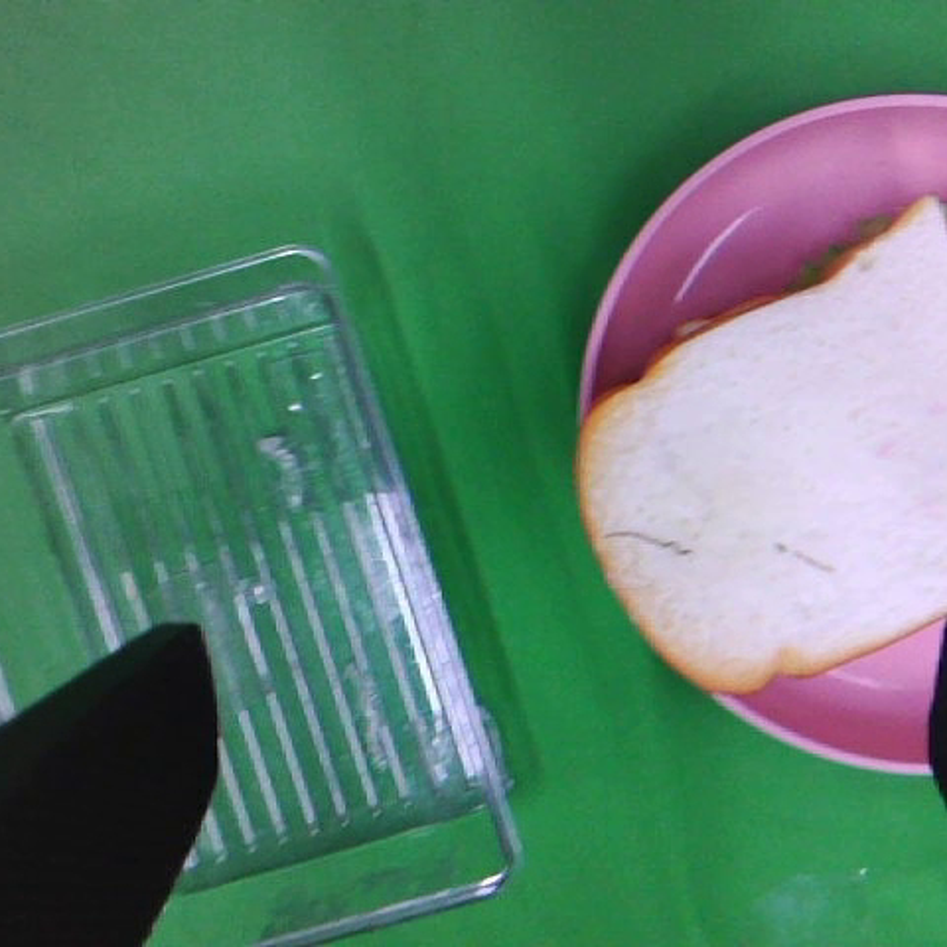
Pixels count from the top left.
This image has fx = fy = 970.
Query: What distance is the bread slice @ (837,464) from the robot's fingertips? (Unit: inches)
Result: 7.2
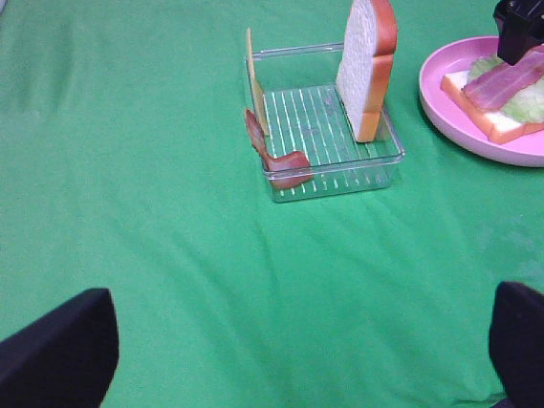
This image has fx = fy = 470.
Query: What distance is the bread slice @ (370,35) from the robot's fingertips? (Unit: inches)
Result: 14.7
